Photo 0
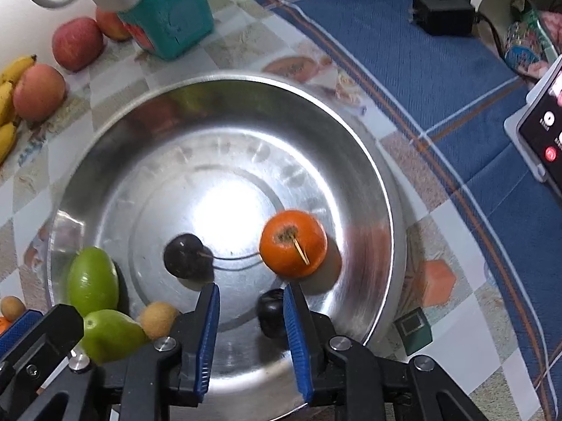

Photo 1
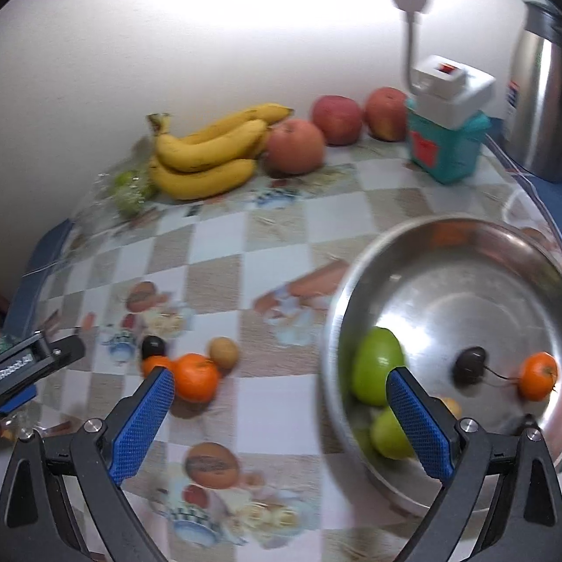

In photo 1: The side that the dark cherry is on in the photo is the right.
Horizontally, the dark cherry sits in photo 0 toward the left.
